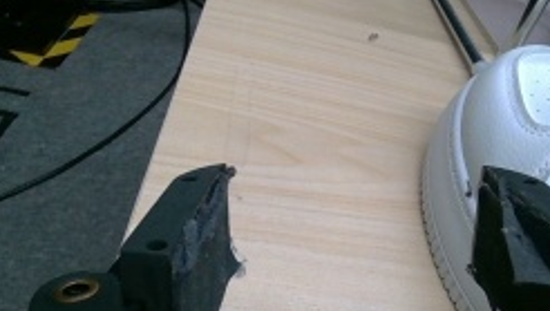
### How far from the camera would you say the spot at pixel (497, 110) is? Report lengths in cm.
The spot at pixel (497, 110) sits about 18.4 centimetres away.

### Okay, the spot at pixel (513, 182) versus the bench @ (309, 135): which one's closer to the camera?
The spot at pixel (513, 182), it seems.

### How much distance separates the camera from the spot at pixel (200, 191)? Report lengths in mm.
90 millimetres or so.

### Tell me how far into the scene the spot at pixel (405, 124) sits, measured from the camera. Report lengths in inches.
Maybe 10.0 inches.

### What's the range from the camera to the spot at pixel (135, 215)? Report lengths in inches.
Somewhere near 6.9 inches.

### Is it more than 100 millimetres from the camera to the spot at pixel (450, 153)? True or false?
True

